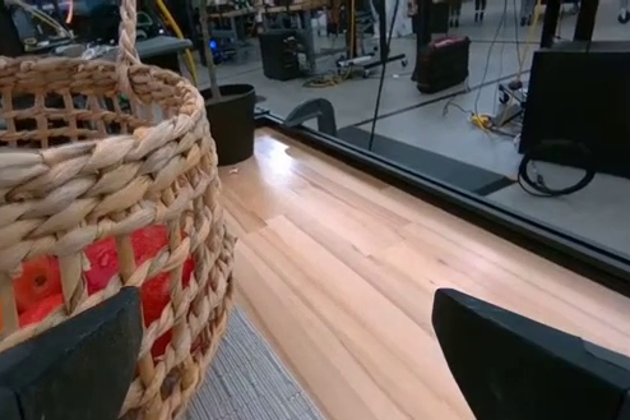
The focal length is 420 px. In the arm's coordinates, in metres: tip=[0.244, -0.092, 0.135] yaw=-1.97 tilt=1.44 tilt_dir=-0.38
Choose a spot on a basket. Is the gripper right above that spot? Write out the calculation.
Basket: at (185, 185)
Spot straight below the gripper: below the picture
Gap right in the picture: about -0.038 m
Gap up in the picture: about 0.071 m
Picture right, in the arm's axes = (cos(yaw), sin(yaw)) = (cos(-1.97), sin(-1.97)) = (-0.389, -0.921)
Picture up, in the arm's axes = (-sin(yaw), cos(yaw)) = (0.921, -0.389)
Move = gap right * picture right + gap up * picture up = -0.038 * (-0.389, -0.921) + 0.071 * (0.921, -0.389) = (0.080, 0.007) m
Goal = tip + move = (0.244, -0.092) + (0.080, 0.007) = (0.324, -0.085) m
Distance to move = sqrt(0.080^2 + 0.007^2) = 0.080 m
Lined up (within 0.02 m)? 0.080 >= 0.02, so no
